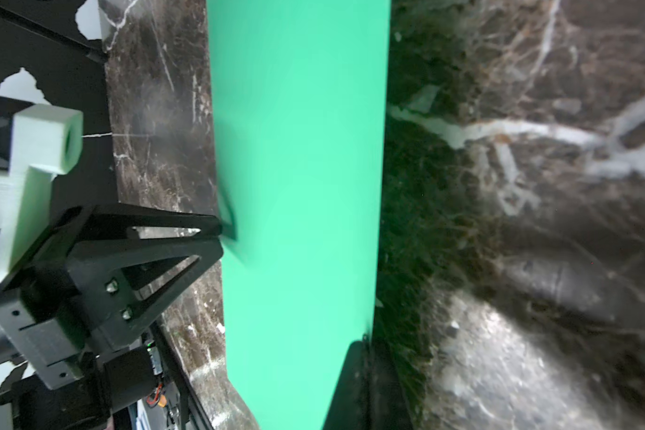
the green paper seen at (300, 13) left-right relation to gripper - left
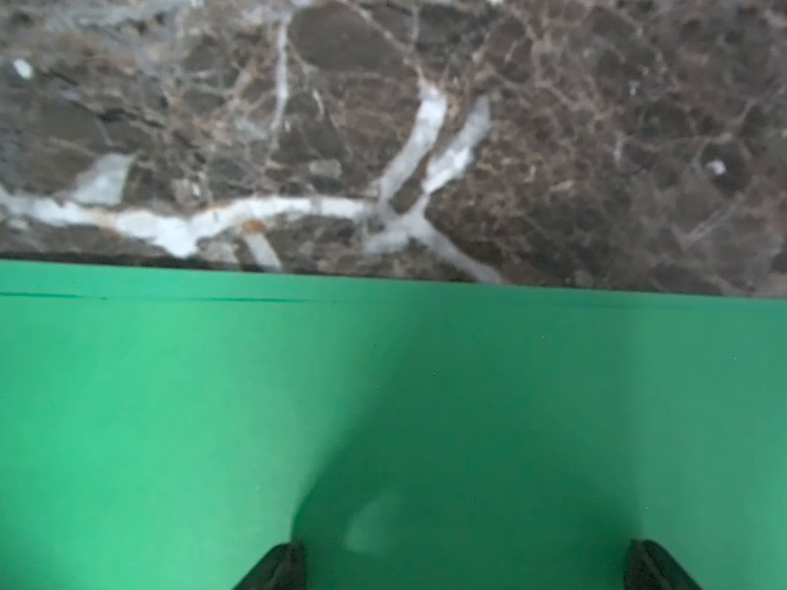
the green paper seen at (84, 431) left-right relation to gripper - left
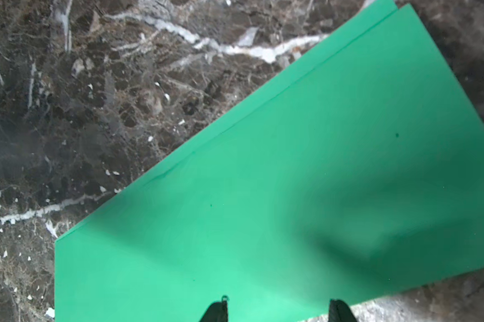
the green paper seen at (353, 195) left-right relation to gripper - right
